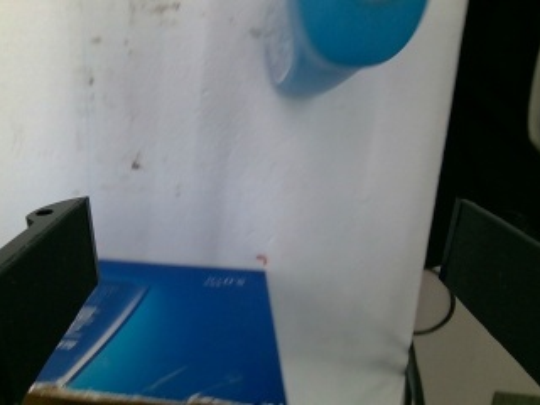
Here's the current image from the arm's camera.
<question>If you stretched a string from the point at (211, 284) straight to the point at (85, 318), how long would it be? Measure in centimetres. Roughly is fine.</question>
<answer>about 10 centimetres</answer>
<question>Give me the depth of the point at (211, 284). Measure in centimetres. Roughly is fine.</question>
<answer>about 29 centimetres</answer>
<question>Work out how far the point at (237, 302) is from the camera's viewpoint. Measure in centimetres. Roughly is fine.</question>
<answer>about 26 centimetres</answer>
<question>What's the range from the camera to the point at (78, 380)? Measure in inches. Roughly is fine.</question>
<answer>about 7 inches</answer>
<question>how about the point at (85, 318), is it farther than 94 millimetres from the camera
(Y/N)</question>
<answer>Y</answer>
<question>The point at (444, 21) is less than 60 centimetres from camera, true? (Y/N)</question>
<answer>Y</answer>
